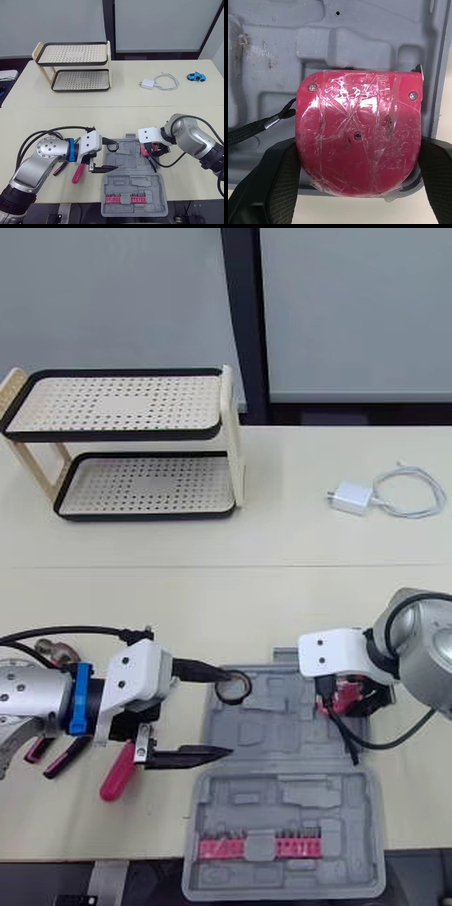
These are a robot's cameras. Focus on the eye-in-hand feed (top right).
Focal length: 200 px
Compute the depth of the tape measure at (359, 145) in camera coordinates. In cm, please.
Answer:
8.6
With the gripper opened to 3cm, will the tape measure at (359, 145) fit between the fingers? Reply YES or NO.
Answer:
NO
